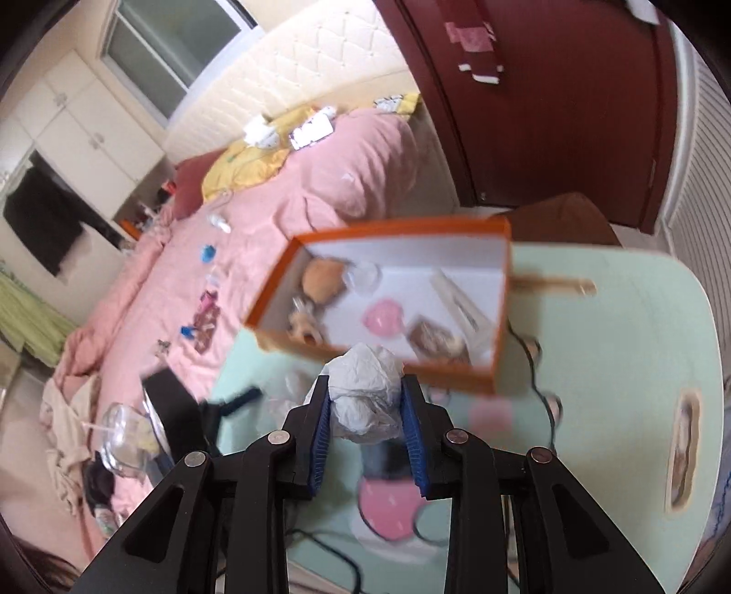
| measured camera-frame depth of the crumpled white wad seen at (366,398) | 0.11 m |
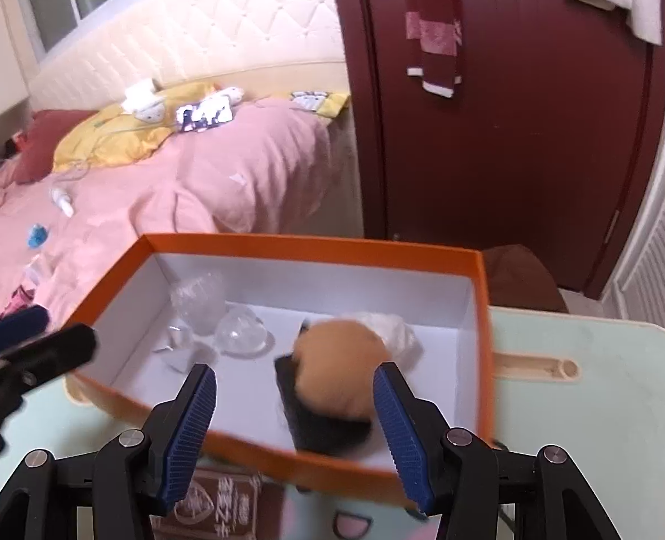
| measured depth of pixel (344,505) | 0.14 m |
